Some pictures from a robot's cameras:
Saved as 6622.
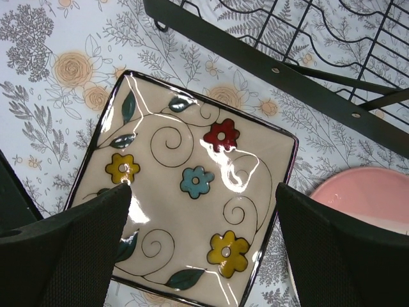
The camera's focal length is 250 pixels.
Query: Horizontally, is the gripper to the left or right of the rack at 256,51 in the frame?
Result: left
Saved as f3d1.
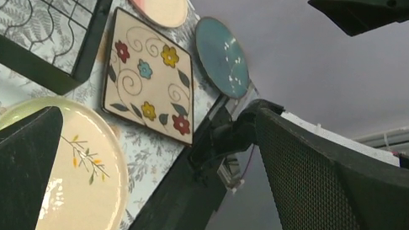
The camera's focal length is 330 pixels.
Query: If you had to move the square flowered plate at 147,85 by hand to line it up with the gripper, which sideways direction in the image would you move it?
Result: right
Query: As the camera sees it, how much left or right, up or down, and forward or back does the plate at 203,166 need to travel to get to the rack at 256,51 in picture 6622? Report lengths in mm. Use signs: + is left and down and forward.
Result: [-48, -104, -55]
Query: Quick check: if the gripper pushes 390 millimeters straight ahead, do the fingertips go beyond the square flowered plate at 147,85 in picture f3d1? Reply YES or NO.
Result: YES.
